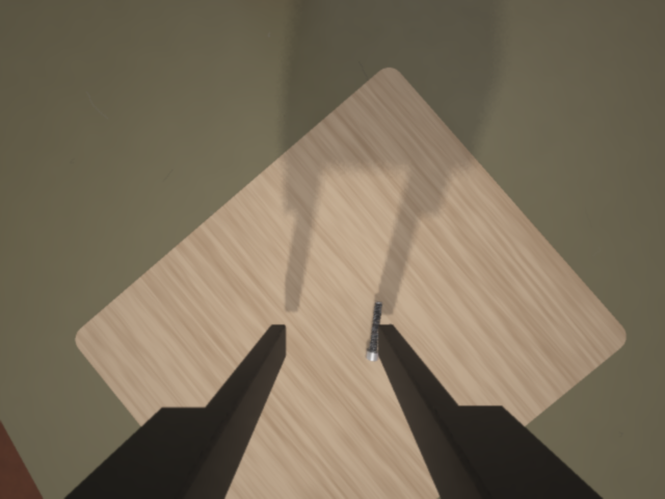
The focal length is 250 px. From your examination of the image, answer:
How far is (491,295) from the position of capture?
179mm

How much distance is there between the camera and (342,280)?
0.597 ft

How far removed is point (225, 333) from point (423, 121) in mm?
208

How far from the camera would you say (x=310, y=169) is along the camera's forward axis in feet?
0.602

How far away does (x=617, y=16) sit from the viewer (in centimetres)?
17.9

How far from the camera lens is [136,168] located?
189 millimetres

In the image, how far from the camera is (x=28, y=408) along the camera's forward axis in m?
0.190

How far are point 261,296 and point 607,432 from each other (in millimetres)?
260

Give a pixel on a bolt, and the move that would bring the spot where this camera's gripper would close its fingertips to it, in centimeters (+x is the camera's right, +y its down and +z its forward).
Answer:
(373, 337), offset (2.8, 0.4, 1.8)

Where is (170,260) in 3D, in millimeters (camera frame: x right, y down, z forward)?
(-118, 8, 186)

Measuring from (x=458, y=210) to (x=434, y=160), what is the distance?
3.9 cm

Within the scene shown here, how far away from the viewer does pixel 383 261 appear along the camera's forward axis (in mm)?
181

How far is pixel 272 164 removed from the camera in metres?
0.184

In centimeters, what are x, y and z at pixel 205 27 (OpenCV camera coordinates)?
(-9.4, -16.4, 18.8)

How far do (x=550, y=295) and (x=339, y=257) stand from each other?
0.491 feet
